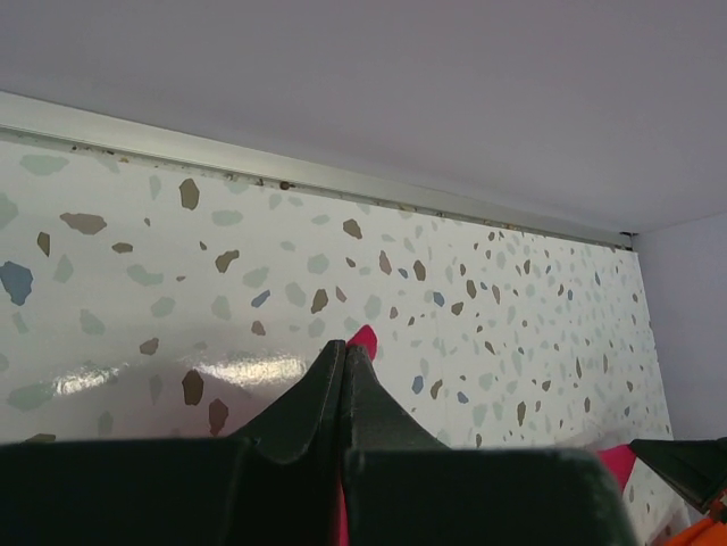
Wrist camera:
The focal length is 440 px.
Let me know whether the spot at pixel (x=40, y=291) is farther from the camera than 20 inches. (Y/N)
N
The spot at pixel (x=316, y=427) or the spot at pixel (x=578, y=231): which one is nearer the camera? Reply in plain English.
Of the spot at pixel (x=316, y=427) and the spot at pixel (x=578, y=231), the shallower in depth is the spot at pixel (x=316, y=427).
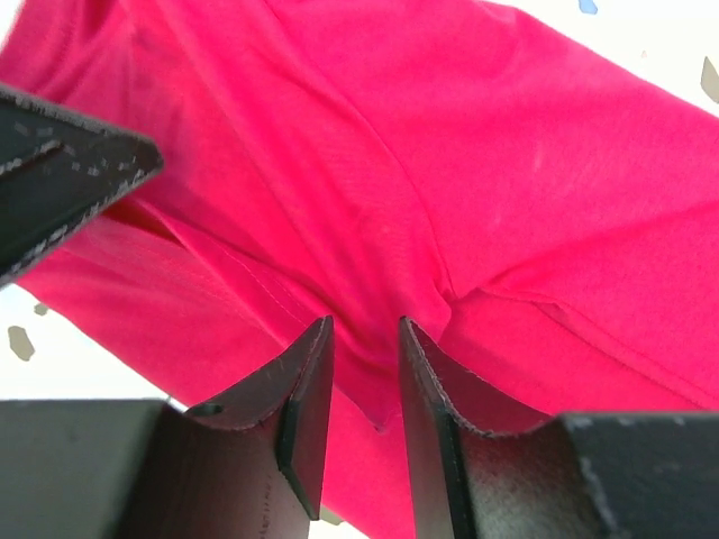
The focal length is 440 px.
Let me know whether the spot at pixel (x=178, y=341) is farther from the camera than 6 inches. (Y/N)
Y
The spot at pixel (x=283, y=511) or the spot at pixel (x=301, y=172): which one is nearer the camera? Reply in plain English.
Of the spot at pixel (x=283, y=511) and the spot at pixel (x=301, y=172), the shallower in depth is the spot at pixel (x=283, y=511).
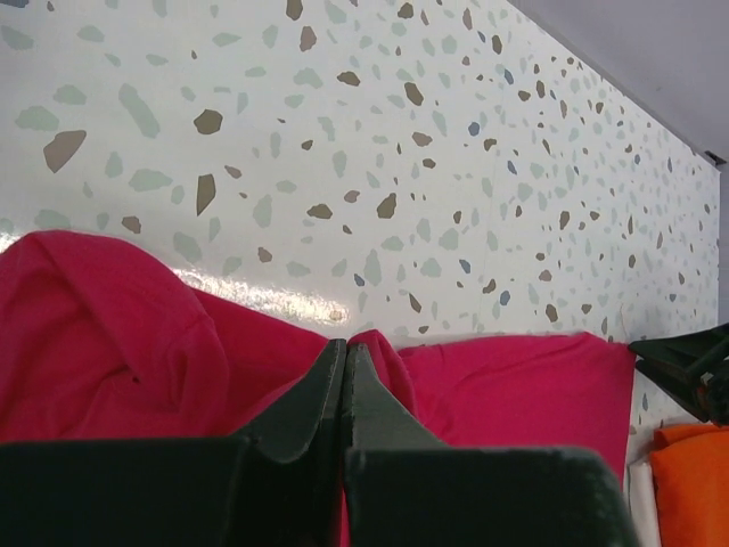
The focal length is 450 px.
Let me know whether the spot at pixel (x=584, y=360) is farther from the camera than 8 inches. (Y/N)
Y
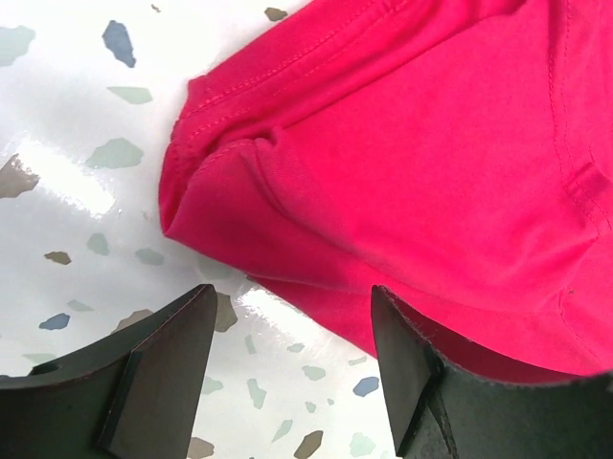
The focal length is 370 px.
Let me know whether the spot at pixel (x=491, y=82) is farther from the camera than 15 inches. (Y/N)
N
